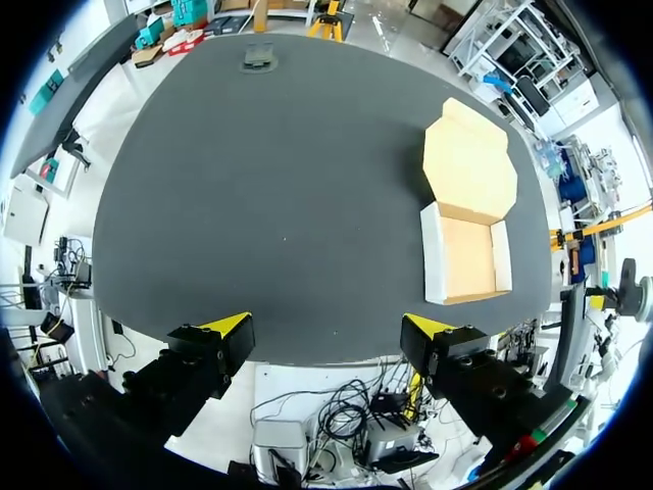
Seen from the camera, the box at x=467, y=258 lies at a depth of 32.1 centimetres.
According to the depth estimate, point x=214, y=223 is 25.4 centimetres from the camera.
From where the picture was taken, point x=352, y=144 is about 31.9 centimetres away.
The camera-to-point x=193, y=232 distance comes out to 24.5 centimetres.
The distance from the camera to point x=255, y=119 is 29.4 centimetres.
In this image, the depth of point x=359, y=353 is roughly 26.0 centimetres.
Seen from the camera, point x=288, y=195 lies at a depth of 28.1 centimetres.
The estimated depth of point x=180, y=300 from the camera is 22.4 centimetres.
